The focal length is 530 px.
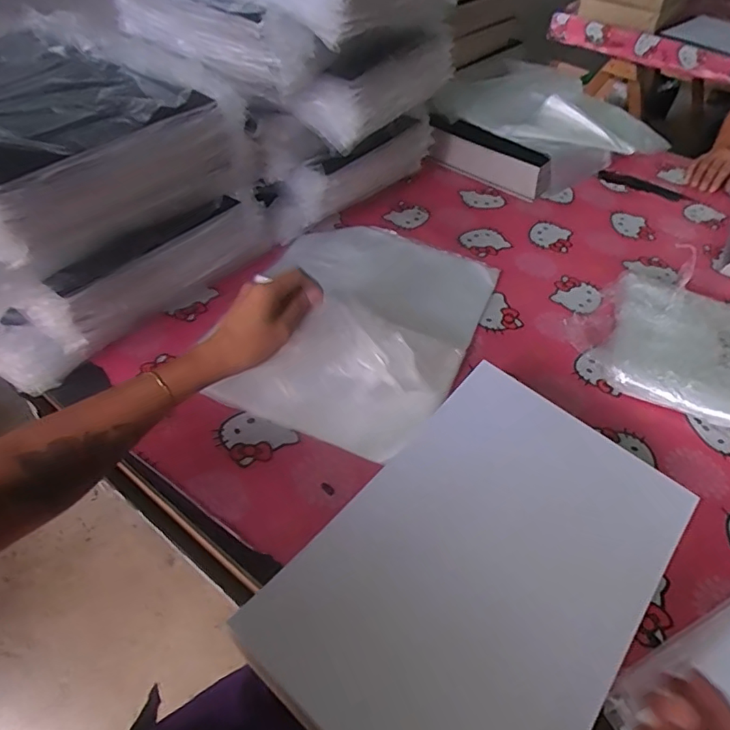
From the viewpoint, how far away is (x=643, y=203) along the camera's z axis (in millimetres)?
1031

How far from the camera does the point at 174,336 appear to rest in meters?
0.714

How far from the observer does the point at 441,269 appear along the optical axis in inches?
32.33

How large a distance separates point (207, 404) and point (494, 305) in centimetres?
43.5

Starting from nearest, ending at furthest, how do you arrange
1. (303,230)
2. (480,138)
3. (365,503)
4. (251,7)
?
(365,503) < (251,7) < (303,230) < (480,138)

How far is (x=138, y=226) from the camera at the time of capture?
61.3 centimetres

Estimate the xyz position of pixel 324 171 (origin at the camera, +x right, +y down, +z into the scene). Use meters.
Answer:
(-0.059, -0.283, 0.772)

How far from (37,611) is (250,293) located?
4.188 feet

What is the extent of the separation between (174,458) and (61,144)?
1.083ft

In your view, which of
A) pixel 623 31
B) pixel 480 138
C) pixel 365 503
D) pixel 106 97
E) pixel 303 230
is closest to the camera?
pixel 365 503

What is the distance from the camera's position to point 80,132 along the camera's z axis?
1.710ft

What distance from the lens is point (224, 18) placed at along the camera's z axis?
64.7 cm

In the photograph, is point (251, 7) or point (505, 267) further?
point (505, 267)

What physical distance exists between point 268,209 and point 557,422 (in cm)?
52.3

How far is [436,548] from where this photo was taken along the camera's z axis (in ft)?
1.532

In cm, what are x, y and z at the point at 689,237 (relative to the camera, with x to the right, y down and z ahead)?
(59.2, -23.3, 96.2)

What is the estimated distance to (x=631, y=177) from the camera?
111.4 cm

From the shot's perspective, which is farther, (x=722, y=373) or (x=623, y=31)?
(x=623, y=31)

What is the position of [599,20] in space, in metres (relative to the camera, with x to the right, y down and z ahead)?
(0.896, -1.316, 2.016)

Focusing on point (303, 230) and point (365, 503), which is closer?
point (365, 503)

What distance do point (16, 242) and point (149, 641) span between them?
3.713ft

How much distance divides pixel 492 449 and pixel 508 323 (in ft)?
0.984

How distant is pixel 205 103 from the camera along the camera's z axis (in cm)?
59.7
